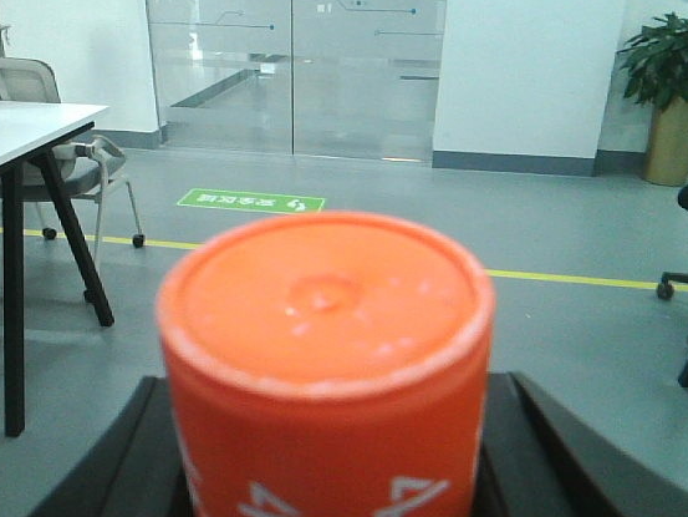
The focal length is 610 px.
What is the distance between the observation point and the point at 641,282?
2.570 metres

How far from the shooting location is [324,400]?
0.067 meters

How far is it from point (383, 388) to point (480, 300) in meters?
0.020

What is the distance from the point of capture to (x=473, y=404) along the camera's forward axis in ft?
0.251

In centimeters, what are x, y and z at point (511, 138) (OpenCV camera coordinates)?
(105.3, -75.2, 389.0)

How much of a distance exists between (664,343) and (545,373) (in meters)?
0.500

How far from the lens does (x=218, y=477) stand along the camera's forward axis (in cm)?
7.5

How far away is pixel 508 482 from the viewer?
81 millimetres

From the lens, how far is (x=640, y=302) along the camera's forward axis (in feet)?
7.907

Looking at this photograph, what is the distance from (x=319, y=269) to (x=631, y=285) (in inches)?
107.25

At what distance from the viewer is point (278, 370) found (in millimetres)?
70

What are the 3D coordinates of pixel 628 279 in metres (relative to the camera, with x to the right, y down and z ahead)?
(1.172, 0.086, 2.591)

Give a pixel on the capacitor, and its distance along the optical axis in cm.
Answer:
(325,343), 7.4 cm

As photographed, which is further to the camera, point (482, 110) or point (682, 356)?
point (482, 110)

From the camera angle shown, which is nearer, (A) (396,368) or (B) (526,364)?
(A) (396,368)

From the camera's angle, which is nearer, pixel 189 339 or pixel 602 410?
pixel 189 339

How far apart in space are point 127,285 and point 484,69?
2514mm

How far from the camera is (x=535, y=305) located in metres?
2.348
